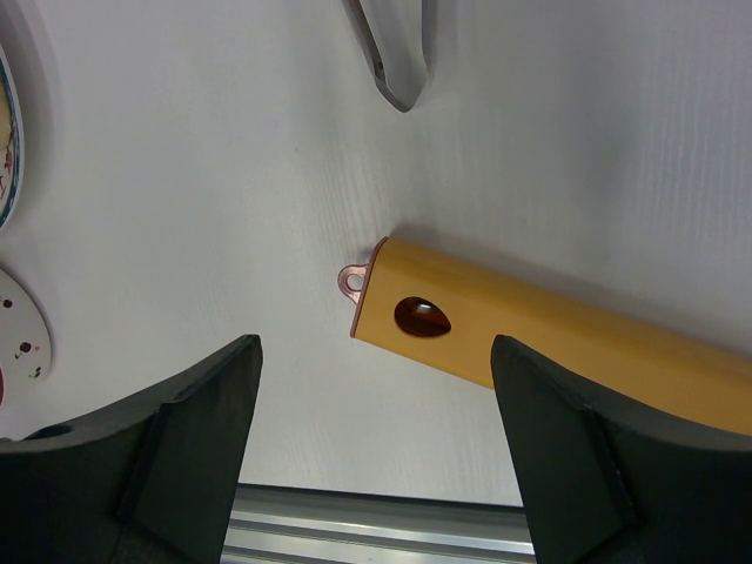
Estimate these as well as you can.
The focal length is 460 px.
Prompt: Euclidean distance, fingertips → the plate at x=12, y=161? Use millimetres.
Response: Around 243 millimetres

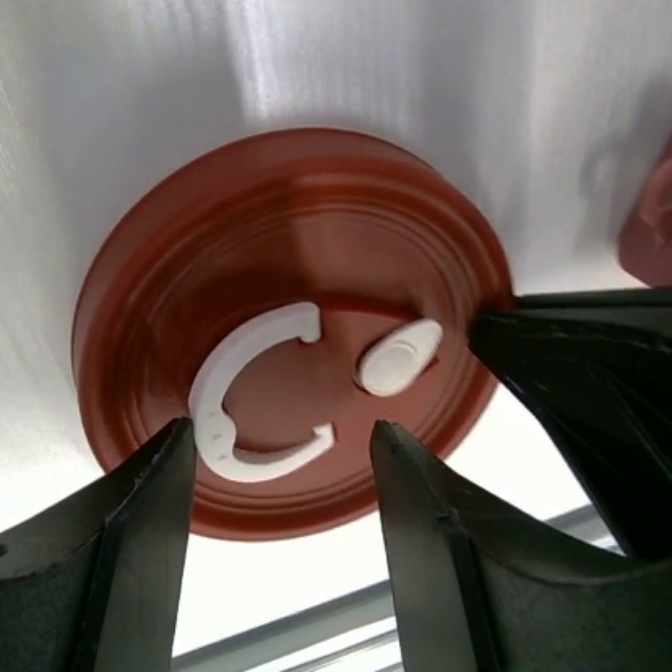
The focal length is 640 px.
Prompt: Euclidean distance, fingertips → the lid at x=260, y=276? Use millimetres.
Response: Around 39 millimetres

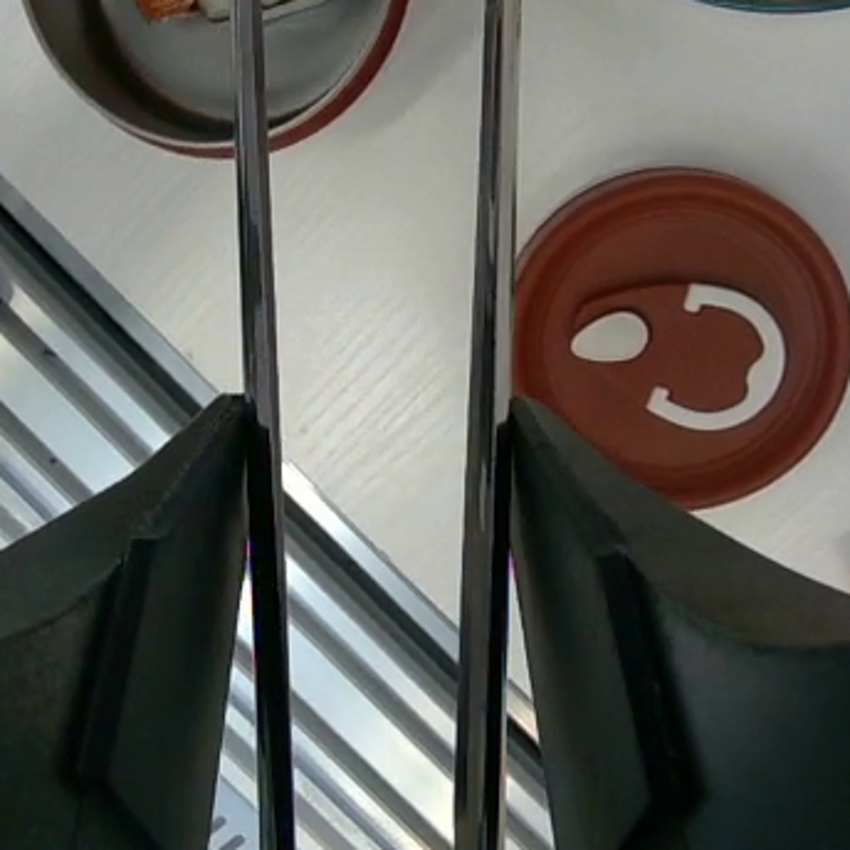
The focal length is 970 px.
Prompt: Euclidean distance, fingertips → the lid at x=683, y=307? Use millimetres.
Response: Around 192 millimetres

